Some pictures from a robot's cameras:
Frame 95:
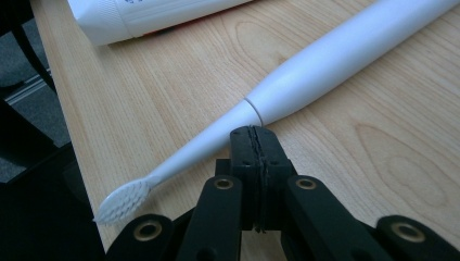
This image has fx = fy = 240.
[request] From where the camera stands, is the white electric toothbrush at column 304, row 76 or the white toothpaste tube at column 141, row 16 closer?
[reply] The white electric toothbrush is nearer the lens.
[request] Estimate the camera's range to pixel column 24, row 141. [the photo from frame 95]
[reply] About 13.3 inches from the camera.
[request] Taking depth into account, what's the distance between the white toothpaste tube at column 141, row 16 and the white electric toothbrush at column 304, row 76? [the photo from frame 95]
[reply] It comes to 4.1 inches.
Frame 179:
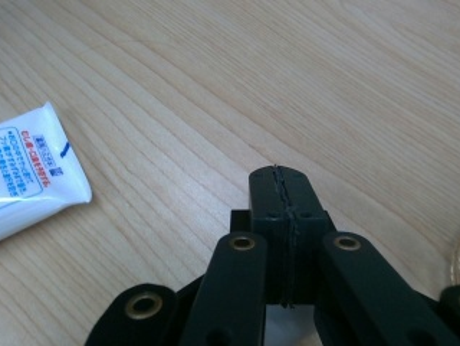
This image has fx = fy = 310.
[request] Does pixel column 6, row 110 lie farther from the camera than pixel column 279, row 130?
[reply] yes
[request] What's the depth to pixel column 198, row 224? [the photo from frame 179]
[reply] It's 5.0 inches away.
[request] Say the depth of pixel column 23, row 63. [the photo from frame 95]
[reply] That's 44.2 inches.
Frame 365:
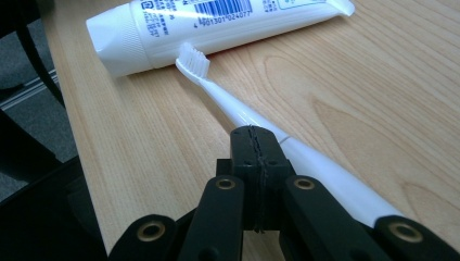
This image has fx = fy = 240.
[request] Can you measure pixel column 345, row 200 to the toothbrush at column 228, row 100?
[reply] I'd say 2.8 inches.
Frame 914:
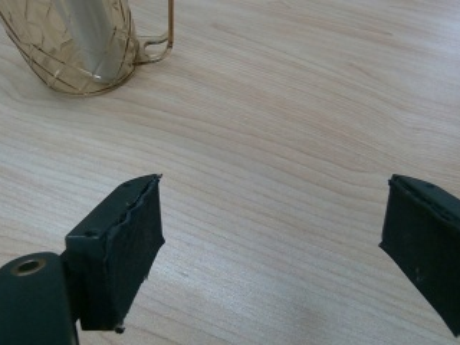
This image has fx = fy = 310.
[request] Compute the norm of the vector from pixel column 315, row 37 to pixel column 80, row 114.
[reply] Around 7.5 inches, point to point.
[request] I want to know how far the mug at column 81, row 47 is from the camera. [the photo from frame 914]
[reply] 7.2 inches from the camera.
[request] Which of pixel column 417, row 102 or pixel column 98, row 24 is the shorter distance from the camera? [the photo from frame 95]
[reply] Pixel column 417, row 102.
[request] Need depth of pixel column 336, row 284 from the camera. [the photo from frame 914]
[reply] It's about 5.8 inches away.
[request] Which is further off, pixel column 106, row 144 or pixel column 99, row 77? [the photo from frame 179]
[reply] pixel column 99, row 77
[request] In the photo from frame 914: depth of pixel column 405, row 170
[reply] 7.2 inches.
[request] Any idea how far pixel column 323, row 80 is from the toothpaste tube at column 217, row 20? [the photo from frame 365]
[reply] Best guess: 2.7 inches.
